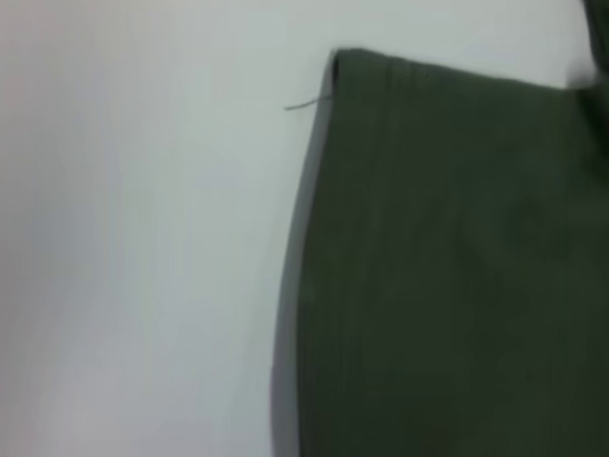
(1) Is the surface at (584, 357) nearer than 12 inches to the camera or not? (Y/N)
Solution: Y
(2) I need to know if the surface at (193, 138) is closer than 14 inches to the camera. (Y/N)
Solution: Y
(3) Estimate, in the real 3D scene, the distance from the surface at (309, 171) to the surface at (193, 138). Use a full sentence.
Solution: distance from the surface at (309, 171) to the surface at (193, 138) is roughly 1.2 inches
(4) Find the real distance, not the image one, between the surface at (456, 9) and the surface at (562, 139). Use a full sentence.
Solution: The 3D distance between the surface at (456, 9) and the surface at (562, 139) comes to 1.8 inches.
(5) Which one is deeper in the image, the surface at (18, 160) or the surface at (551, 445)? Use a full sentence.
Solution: Comparing how far the surface at (551, 445) and the surface at (18, 160) are from the camera, the farther is the surface at (551, 445).
